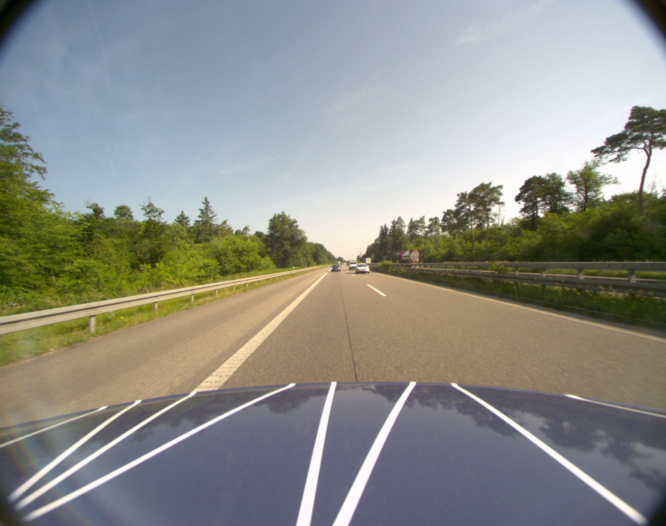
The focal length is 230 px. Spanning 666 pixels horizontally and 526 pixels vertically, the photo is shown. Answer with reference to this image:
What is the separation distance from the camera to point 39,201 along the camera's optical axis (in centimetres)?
2264

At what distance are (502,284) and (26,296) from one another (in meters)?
24.1

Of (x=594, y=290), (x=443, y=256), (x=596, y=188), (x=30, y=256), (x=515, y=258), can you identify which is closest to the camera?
(x=594, y=290)

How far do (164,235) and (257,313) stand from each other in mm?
51034

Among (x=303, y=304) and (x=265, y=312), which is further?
(x=303, y=304)

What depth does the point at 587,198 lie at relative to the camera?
48765 millimetres

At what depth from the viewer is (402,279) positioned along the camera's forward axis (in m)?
20.5

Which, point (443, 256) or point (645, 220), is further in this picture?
point (443, 256)

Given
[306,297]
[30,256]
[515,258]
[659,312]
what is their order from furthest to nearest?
1. [515,258]
2. [30,256]
3. [306,297]
4. [659,312]

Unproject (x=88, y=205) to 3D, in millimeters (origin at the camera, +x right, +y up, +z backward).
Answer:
(-38125, 9362, -36299)

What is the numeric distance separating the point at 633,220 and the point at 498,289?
29.4 meters

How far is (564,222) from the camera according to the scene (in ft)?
113

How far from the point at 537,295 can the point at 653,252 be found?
1256 inches

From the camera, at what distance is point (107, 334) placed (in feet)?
19.1

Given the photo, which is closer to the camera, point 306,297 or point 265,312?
point 265,312

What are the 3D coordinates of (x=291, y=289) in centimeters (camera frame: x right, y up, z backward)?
(-287, -160, -1580)

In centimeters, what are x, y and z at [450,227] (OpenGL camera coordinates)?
(3671, 1194, -7398)

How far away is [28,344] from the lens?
16.9 feet

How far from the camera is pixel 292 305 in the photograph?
9.53 meters

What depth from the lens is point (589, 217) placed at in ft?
98.5

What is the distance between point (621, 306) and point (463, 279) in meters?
6.69

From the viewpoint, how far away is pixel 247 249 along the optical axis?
1131 inches

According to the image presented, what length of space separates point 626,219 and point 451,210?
47.1 metres
